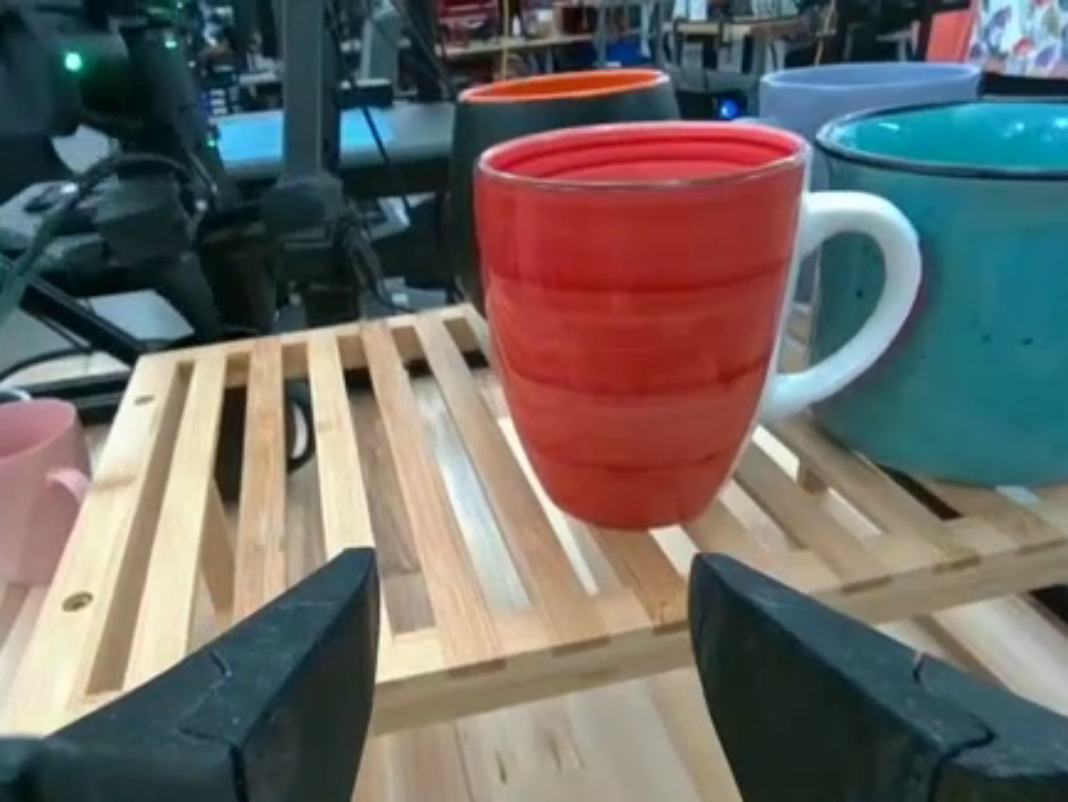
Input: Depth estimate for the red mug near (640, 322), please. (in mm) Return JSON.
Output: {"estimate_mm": 200}
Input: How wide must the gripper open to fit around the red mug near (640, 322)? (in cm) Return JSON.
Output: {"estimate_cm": 11.9}
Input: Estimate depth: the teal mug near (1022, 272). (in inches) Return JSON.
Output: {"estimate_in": 8.4}
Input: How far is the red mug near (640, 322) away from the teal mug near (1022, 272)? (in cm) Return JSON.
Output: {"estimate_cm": 10.8}
